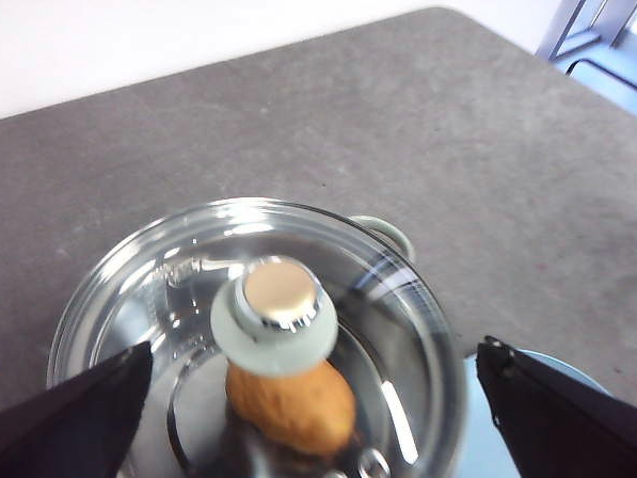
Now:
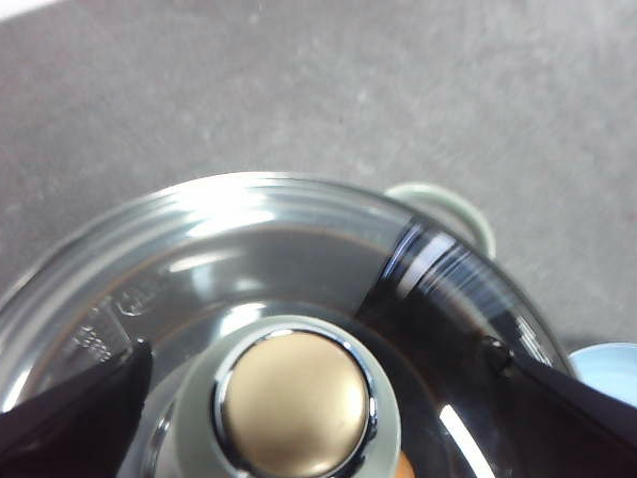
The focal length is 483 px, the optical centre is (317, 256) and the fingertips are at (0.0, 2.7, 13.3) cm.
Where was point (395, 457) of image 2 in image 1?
[330, 334]
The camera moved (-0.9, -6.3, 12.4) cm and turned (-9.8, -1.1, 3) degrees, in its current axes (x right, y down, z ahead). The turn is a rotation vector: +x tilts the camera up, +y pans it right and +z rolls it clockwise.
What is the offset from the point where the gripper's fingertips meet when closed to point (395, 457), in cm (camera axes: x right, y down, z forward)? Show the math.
In image 1: (330, 334)
Lens distortion: small
With the camera's turn undone = (330, 334) rotated by (9.8, 1.1, -3) degrees = (341, 250)
Disparity in y = 250 - 457 = -207 px
Pixels from centre = 250 - 256 = -6 px
Depth = (focal length × move down - pixels from centre × move ahead) / disparity = (483 × (-6.3) - (-6) × 12.4) / (-207) = (-3042.9 - (-74.4)) / (-207) = -2968.5 / (-207) = 14.3 cm
Right of the camera = (x - centre x) × depth / focal length = (395 - 317) × 14.3 / 483 = 2.3 cm
Down from the camera = (y - centre y) × depth / focal length = (457 - 256) × 14.3 / 483 = 6.0 cm
Offset = (right, down, depth) - fingertips = (2.3, 6.0, 14.3) - (0.0, 2.7, 13.3) = (2.3, 3.3, 1.0) cm
Is that point where the fingertips would close? no
